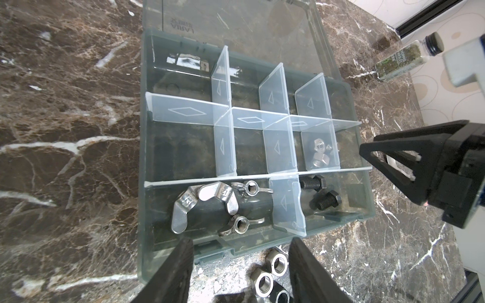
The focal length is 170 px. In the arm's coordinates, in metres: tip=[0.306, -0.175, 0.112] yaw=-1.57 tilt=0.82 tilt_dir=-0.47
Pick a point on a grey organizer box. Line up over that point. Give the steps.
Grey organizer box: pixel (208, 140)
Spot straight below the gripper: (197, 224)
Gap right in the picture: about 0.008 m
Gap up in the picture: about 0.089 m
Picture right, in the arm's axes = (cos(yaw), sin(yaw)) = (cos(-1.57), sin(-1.57)) = (0.001, -1.000)
Picture up, in the arm's axes = (-sin(yaw), cos(yaw)) = (1.000, 0.001)
Move = gap right * picture right + gap up * picture up = 0.008 * (0.001, -1.000) + 0.089 * (1.000, 0.001) = (0.089, -0.008) m
New position = tip + move = (0.306, -0.175) + (0.089, -0.008) = (0.395, -0.183) m
Length of the move = sqrt(0.089^2 + (-0.008)^2) = 0.089 m
Lined up already (within 0.02 m)? 0.089 >= 0.02, so no
